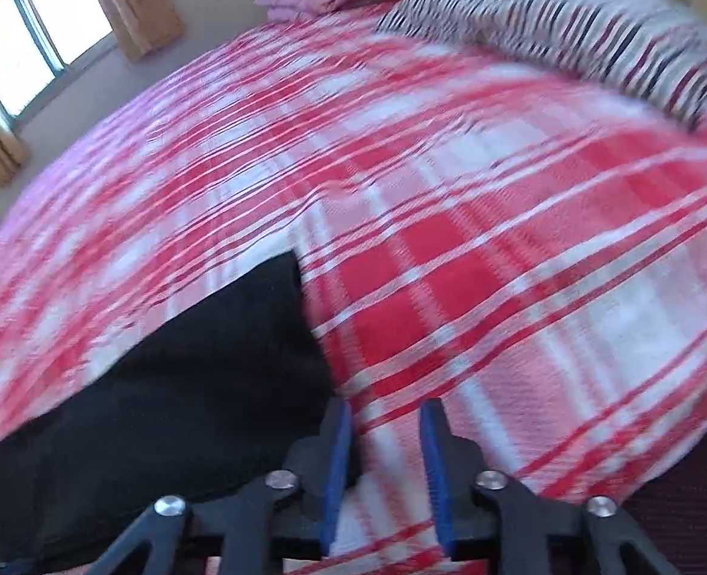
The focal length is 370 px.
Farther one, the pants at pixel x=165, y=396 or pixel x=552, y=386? The pants at pixel x=165, y=396
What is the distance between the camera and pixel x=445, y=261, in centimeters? 18.3 centimeters
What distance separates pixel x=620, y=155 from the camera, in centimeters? 19.5 centimeters
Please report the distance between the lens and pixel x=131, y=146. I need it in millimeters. 655 millimeters
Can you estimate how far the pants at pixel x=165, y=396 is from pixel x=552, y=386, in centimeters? 19.6 centimeters
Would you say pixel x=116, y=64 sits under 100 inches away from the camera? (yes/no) Yes
